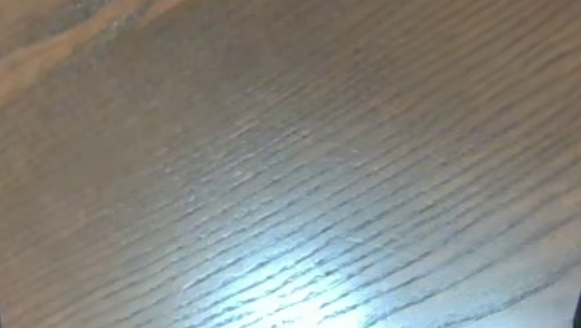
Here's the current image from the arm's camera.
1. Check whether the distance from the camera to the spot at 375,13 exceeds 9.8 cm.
yes
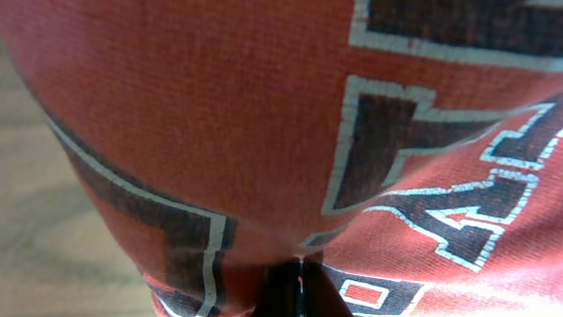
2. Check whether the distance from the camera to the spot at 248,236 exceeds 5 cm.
yes
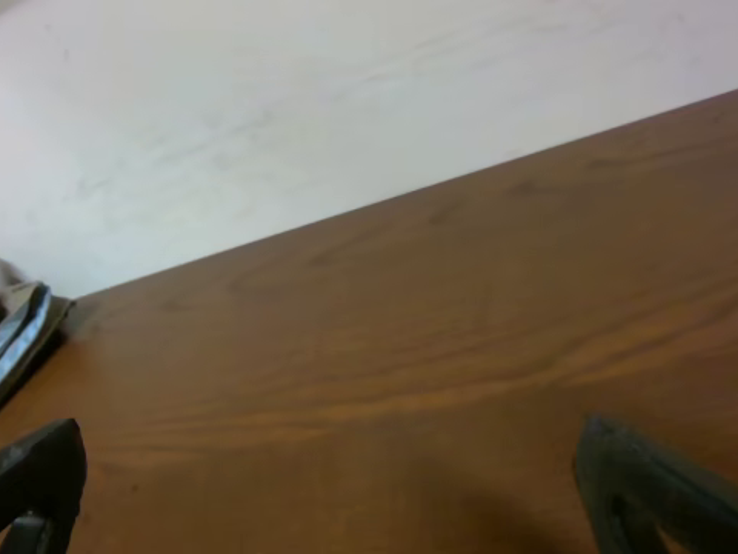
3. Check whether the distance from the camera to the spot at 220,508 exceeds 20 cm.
yes
